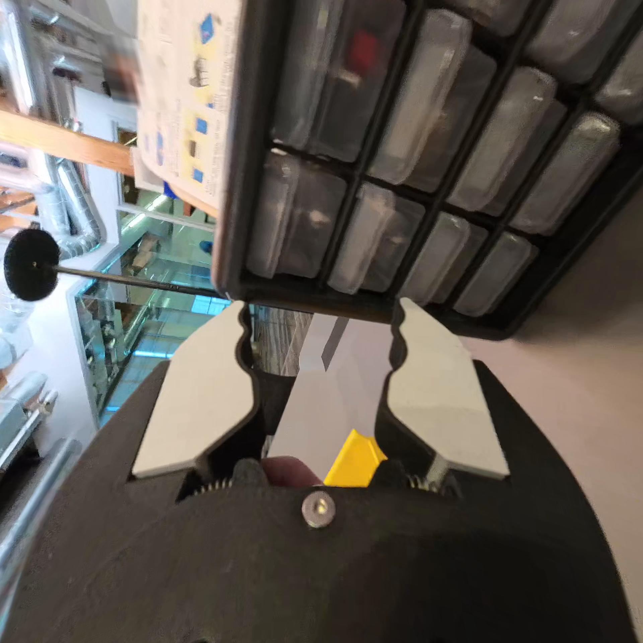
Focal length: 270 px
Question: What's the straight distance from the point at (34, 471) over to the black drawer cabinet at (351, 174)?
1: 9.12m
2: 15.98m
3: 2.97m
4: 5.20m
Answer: 4

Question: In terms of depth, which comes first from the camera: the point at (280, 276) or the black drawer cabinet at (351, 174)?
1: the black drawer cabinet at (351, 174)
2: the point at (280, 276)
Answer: 1

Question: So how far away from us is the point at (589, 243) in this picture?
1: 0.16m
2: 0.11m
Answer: 1

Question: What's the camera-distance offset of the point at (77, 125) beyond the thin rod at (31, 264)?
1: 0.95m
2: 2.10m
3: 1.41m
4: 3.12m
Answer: 3

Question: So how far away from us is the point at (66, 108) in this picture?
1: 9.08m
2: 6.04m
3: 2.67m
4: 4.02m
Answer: 3

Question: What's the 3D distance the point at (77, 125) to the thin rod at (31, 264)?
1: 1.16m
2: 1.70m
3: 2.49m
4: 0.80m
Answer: 3

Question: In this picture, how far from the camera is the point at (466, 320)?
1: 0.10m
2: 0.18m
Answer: 2

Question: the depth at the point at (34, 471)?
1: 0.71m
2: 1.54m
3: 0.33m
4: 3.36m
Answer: 4

